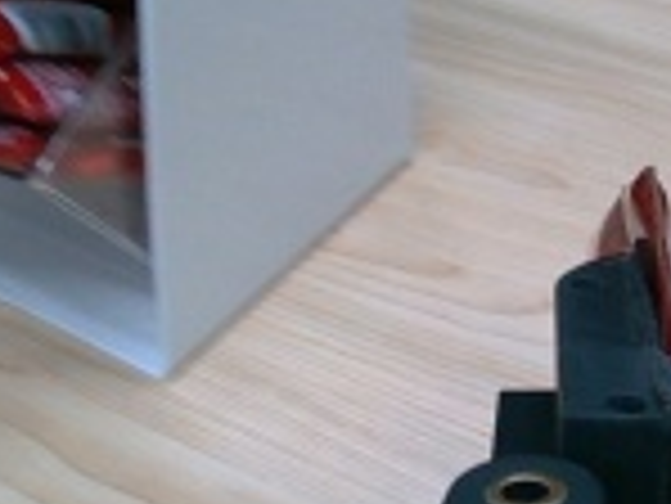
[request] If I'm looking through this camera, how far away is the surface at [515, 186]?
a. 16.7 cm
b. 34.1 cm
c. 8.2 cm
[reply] b
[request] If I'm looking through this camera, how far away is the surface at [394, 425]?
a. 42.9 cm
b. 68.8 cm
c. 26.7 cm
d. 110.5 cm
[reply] c
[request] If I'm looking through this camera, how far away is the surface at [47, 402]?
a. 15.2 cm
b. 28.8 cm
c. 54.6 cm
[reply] b
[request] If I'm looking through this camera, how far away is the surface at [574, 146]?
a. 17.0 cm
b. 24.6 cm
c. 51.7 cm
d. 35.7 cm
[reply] d
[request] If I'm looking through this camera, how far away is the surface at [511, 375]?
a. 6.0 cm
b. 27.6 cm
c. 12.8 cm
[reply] b
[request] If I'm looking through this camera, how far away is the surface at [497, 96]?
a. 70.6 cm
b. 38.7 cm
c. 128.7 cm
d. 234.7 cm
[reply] b
